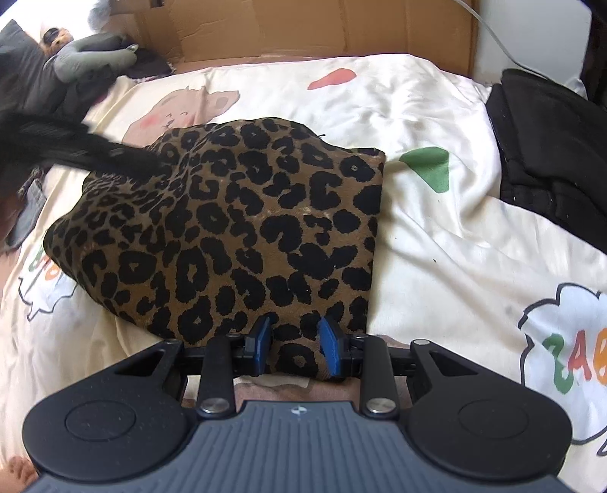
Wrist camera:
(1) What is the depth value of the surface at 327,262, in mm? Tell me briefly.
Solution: From where the picture was taken, the surface at 327,262 is about 174 millimeters away.
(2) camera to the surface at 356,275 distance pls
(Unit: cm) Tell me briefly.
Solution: Along the camera's viewing axis, the surface at 356,275 is 16.9 centimeters out.
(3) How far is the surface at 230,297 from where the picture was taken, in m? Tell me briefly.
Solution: From the viewpoint of this photo, the surface at 230,297 is 0.172 meters away.
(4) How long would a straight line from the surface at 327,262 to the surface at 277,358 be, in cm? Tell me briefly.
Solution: A string stretched from the surface at 327,262 to the surface at 277,358 would measure 6.7 centimeters.
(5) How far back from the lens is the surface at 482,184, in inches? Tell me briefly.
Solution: The distance between the lens and the surface at 482,184 is 7.6 inches.
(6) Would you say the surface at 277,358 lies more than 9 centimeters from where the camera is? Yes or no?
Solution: Yes
